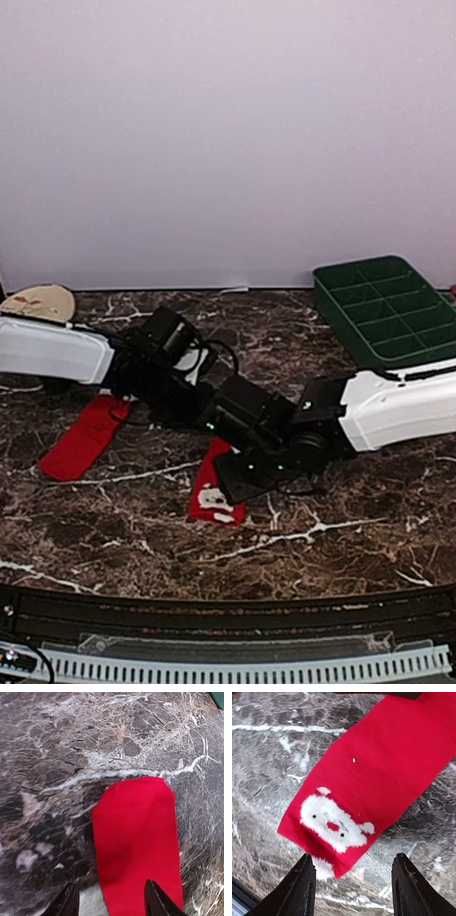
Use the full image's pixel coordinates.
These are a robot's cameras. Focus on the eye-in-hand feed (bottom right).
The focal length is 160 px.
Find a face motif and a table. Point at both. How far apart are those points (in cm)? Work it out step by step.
Face motif: pixel (332, 821), depth ≈ 13.5 cm
Table: pixel (254, 761), depth ≈ 14.3 cm
Offset in the image plane ≈ 10.4 cm
Depth offset = 14.3 - 13.5 = 0.8 cm
Straight-line distance = sqrt(offset in the image plane^2 + depth offset^2) = sqrt(10.4^2 + 0.8^2) = 10.4 cm
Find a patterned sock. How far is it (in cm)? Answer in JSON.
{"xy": [394, 766], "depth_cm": 12.2}
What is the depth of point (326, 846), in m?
0.138
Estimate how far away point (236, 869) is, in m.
0.171
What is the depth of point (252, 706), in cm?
13.4
